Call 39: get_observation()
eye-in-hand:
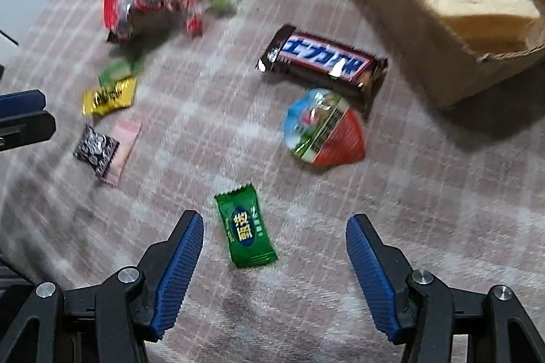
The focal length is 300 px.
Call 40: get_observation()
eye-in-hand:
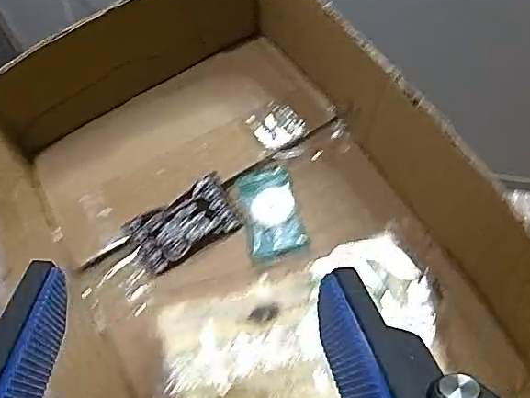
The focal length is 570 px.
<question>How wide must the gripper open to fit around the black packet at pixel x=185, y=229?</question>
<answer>The black packet at pixel x=185, y=229 measures 2.7cm across.</answer>
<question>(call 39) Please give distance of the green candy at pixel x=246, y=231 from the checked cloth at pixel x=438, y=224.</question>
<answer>Between the green candy at pixel x=246, y=231 and the checked cloth at pixel x=438, y=224, the distance is 11.0cm.</answer>
